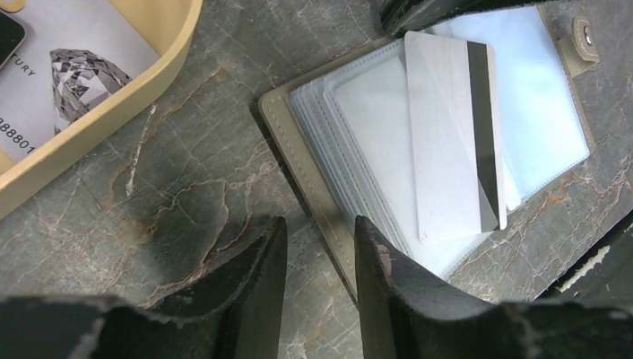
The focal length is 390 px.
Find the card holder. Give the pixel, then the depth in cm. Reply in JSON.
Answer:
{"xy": [539, 96], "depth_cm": 19.7}

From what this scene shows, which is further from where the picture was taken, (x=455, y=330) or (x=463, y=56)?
(x=463, y=56)

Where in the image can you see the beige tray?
[131,109]

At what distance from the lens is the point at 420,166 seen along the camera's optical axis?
16.0cm

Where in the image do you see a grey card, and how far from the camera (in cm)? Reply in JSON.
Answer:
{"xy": [73, 60], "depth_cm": 12.2}

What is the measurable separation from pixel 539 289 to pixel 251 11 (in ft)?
0.65

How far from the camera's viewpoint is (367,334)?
0.10 metres

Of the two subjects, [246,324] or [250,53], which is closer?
[246,324]

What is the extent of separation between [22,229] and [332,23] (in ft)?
0.43

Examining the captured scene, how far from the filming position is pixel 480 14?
180 millimetres

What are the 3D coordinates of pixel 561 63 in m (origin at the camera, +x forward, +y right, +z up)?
(0.205, 0.133, 0.063)

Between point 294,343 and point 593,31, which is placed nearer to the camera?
point 294,343

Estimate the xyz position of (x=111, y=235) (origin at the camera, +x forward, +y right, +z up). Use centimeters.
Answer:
(13.3, -7.0, -1.9)

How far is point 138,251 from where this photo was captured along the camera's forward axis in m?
0.14

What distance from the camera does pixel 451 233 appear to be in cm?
16.6

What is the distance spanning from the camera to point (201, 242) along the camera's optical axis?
14.3 cm

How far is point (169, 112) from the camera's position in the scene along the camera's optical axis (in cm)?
13.8

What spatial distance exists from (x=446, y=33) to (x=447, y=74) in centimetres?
2.1

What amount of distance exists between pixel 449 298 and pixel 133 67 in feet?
0.39

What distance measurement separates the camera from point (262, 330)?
3.43 inches
